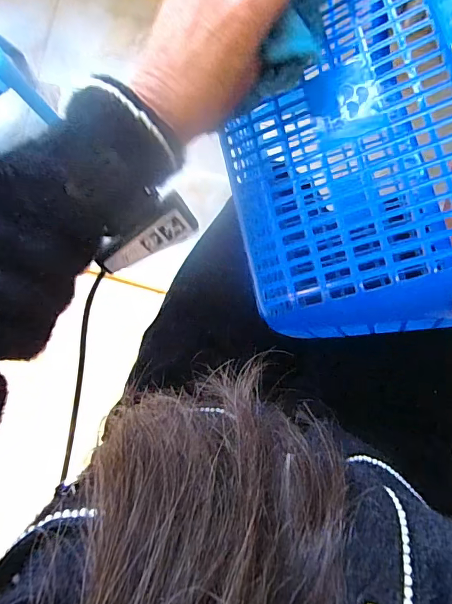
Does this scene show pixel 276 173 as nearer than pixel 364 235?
No

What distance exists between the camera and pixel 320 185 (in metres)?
0.273

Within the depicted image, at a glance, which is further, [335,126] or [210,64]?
[335,126]

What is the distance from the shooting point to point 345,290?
26.4 centimetres

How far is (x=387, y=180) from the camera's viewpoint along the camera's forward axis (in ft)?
0.839

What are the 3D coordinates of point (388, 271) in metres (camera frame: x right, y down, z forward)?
(0.099, -0.019, 0.254)

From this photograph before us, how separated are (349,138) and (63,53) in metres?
1.180

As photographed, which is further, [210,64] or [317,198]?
[317,198]

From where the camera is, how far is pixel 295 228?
0.280 metres

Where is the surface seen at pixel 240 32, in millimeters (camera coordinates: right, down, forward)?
(9, -152, 234)

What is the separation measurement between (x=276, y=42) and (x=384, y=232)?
0.134 meters

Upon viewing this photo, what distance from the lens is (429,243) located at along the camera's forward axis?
24.4 centimetres

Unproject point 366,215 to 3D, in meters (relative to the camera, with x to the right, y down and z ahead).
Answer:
(0.087, -0.054, 0.259)

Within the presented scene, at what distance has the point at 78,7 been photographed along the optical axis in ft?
3.699

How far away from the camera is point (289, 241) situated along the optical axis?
28.2 centimetres

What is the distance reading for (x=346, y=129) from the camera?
10.64 inches

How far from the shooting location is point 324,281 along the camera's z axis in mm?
270

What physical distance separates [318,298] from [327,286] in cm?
1.0

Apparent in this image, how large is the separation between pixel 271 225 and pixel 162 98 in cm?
10.4

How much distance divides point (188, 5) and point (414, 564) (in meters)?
0.308

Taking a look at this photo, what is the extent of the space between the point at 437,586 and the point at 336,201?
20.7 centimetres
